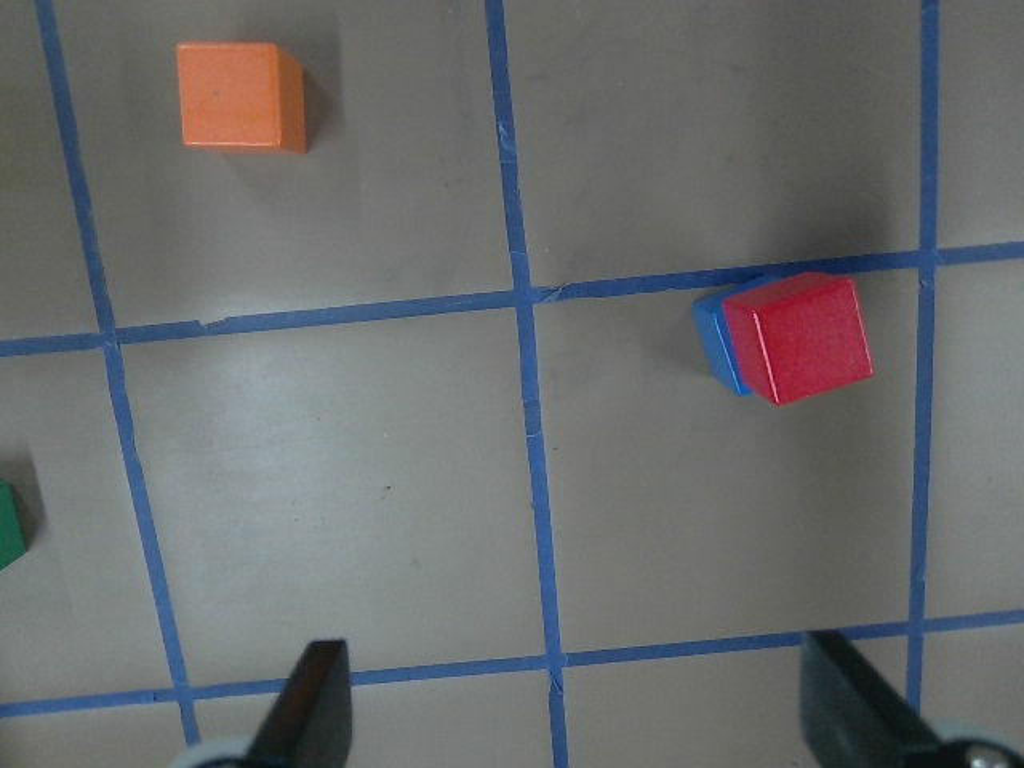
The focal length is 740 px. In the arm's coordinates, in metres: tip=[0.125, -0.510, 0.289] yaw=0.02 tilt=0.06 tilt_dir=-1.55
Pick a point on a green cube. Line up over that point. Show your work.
Green cube: pixel (12, 543)
Going straight down, the gripper lands at: (536, 405)
Error right in the image ≈ -0.323 m
Error up in the image ≈ -0.080 m
Image right, in the arm's axes = (cos(yaw), sin(yaw)) = (cos(0.02), sin(0.02)) = (1.000, 0.020)
Image up, in the arm's axes = (-sin(yaw), cos(yaw)) = (-0.020, 1.000)
Move = error right × image right + error up × image up = -0.323 × (1.000, 0.020) + (-0.080) × (-0.020, 1.000) = (-0.321, -0.086) m
New position = tip + move = (0.125, -0.510) + (-0.321, -0.086) = (-0.196, -0.596) m
Length of the move = √((-0.321)² + (-0.086)²) = 0.332 m
Lined up already (within 0.02 m)? 0.332 ≥ 0.02, so no
